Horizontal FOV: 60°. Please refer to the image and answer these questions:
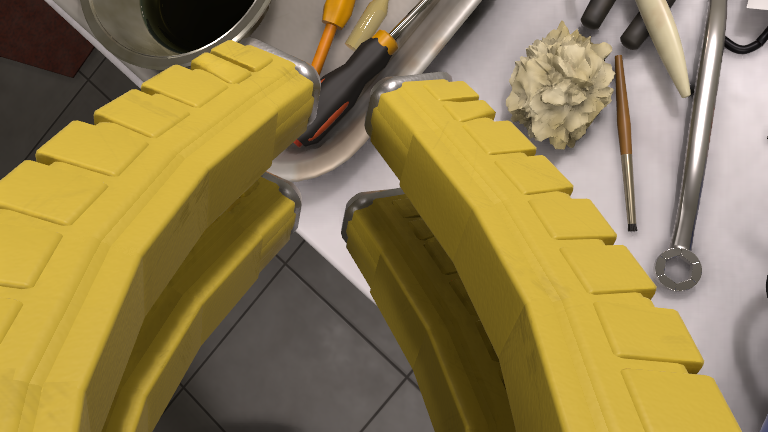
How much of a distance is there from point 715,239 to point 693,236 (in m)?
0.014

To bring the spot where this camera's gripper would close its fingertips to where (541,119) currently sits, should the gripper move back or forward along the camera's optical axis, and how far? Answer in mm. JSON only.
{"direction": "forward", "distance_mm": 211}

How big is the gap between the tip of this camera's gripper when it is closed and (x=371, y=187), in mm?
251

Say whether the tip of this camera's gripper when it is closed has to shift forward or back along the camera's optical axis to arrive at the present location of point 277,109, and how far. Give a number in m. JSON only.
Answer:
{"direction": "back", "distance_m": 0.029}

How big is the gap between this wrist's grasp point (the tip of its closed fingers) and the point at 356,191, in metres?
0.253

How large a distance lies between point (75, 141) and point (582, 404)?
77 millimetres

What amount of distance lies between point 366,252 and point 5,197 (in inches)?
3.00

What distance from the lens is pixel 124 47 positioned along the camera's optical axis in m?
0.396

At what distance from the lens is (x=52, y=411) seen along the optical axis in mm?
65

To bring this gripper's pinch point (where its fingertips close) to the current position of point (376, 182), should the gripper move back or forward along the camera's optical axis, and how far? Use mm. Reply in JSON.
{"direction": "forward", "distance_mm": 251}

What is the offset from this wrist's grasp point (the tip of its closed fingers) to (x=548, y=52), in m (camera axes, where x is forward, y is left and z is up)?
(0.213, -0.101, 0.076)

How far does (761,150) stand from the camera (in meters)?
0.347

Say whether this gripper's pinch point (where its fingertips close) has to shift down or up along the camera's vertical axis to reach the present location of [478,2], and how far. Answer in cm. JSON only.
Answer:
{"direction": "up", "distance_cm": 10.7}

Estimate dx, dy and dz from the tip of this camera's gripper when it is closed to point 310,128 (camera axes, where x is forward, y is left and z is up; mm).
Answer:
(238, 31, 38)

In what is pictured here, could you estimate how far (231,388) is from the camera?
1199 millimetres

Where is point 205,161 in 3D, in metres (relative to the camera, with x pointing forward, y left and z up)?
(0.100, 0.027, 0.008)

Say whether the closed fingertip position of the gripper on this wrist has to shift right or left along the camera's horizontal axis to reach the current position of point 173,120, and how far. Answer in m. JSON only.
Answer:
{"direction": "left", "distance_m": 0.022}

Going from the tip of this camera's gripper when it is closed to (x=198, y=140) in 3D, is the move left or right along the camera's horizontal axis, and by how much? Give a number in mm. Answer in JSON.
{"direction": "left", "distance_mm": 18}

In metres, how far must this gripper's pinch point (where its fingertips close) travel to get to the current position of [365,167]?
0.255

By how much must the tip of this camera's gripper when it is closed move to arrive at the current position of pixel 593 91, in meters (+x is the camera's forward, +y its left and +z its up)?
(0.207, -0.123, 0.053)
